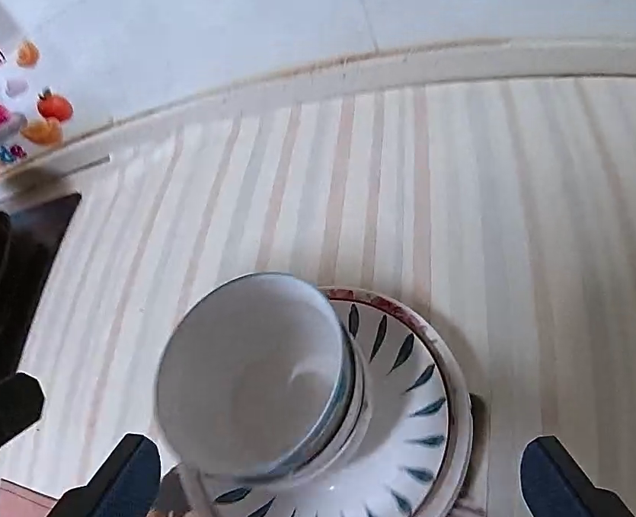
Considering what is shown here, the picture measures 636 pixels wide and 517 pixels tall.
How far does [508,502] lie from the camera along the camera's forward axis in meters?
0.259

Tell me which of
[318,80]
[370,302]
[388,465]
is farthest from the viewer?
[318,80]

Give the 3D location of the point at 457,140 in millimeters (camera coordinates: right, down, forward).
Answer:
(134, -117, 436)

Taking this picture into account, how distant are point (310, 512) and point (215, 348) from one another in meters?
0.123

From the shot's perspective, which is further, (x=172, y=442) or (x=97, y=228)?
(x=97, y=228)

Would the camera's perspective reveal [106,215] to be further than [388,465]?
Yes

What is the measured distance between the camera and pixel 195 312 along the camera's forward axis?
0.273m

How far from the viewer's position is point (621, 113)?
0.394 m

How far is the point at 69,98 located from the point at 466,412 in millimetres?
610

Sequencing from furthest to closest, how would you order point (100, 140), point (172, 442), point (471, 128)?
point (100, 140) → point (471, 128) → point (172, 442)

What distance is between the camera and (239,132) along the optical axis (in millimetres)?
550

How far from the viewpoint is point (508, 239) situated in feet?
1.189

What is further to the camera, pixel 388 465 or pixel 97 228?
pixel 97 228

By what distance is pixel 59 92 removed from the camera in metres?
0.548

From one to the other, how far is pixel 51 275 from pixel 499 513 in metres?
0.562

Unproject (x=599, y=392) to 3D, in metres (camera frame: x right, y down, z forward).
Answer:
(0.195, 0.089, 0.275)

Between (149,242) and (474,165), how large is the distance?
1.135 feet

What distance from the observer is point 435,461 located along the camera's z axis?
257 millimetres

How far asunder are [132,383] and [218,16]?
1.267ft

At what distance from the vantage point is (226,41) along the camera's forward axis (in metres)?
0.486

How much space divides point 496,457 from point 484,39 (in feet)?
1.340

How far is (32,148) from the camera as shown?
64.3 cm

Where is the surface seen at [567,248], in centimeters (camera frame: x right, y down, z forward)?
(19.8, -1.2, 34.1)
